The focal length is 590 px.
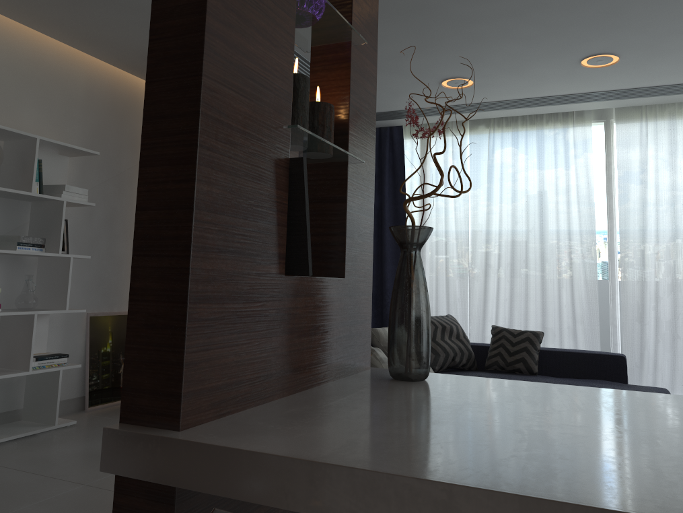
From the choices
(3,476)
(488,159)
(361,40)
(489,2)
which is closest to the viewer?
(361,40)

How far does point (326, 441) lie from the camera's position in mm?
807

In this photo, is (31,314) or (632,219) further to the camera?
(632,219)

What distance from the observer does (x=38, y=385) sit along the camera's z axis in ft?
12.9

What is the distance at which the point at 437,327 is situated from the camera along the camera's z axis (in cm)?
474

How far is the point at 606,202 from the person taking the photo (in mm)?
5248

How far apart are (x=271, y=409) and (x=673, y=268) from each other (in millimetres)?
4796

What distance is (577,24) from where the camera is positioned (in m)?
3.46

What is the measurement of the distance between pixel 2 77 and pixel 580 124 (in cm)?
461

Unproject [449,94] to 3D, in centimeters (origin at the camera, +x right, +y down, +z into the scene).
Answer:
(90, -134, 485)

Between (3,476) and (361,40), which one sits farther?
(3,476)

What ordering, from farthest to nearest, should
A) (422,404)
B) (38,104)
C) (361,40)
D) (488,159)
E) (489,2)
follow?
(488,159) > (38,104) > (489,2) > (361,40) > (422,404)

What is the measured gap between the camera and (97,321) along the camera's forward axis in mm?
4511

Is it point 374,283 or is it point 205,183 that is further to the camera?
point 374,283

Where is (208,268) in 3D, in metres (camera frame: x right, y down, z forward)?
(-0.20, 0.02, 0.89)

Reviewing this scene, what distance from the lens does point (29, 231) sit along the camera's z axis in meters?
3.93

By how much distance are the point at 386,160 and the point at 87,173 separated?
2.82m

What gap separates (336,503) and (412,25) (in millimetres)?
3339

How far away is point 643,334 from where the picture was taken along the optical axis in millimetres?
4941

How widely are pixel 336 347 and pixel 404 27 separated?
9.21 ft

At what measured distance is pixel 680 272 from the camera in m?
4.89

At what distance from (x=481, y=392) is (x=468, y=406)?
155 mm

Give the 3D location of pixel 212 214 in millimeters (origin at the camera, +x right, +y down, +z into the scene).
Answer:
(-194, -63, 891)
